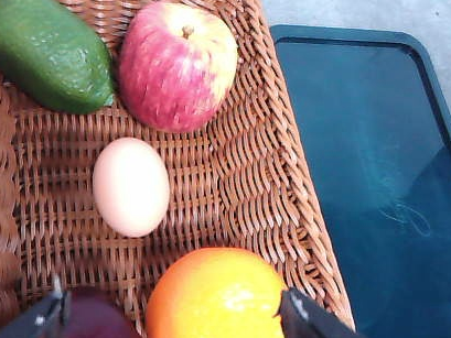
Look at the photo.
> Which is closer to where the photo was taken from, the egg or the orange fruit? Tell me briefly.
The orange fruit is closest.
> To pick up the egg, how wide is it across? Tell me briefly.
About 4.3cm across.
> Does the apple measure wider than 3cm across? (Y/N)
Y
